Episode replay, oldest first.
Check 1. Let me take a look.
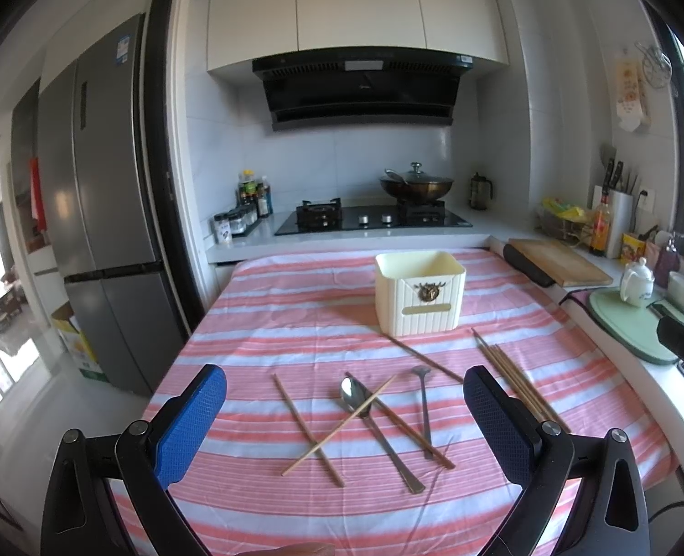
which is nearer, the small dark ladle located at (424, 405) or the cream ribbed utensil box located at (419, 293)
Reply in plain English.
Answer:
Looking at the small dark ladle located at (424, 405) and the cream ribbed utensil box located at (419, 293), what sits nearer the lens is the small dark ladle.
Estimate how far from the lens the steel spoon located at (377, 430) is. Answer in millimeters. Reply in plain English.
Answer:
From the lens, the steel spoon located at (377, 430) is about 340 mm away.
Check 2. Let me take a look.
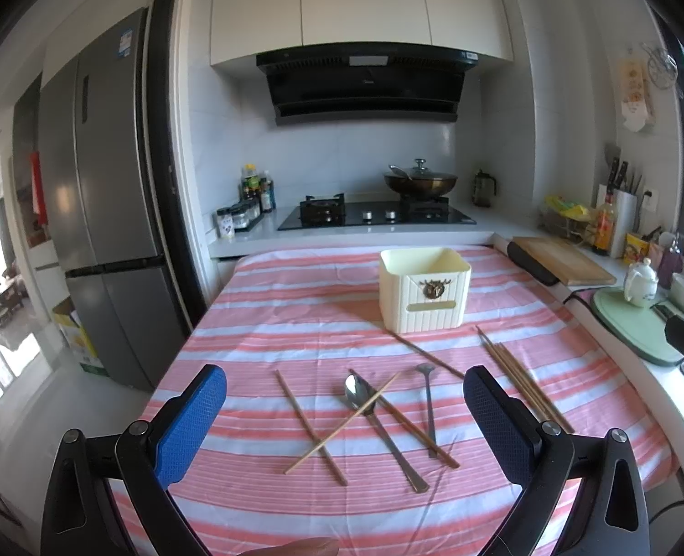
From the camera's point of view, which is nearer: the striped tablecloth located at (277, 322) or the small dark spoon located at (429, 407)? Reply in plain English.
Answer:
Comparing the striped tablecloth located at (277, 322) with the small dark spoon located at (429, 407), the nearer to the camera is the small dark spoon.
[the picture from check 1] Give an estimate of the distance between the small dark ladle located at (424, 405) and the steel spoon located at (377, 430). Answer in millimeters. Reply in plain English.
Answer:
Measured point to point, the small dark ladle located at (424, 405) and the steel spoon located at (377, 430) are 82 mm apart.
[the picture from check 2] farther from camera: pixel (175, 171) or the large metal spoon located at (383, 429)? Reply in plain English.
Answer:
Comparing how far pixel (175, 171) and the large metal spoon located at (383, 429) are from the camera, the farther is pixel (175, 171).
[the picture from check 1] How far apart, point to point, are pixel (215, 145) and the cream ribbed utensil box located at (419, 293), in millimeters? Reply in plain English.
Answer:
The cream ribbed utensil box located at (419, 293) lies at a distance from pixel (215, 145) of about 1035 mm.
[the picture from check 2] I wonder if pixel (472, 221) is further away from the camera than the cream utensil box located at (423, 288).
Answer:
yes
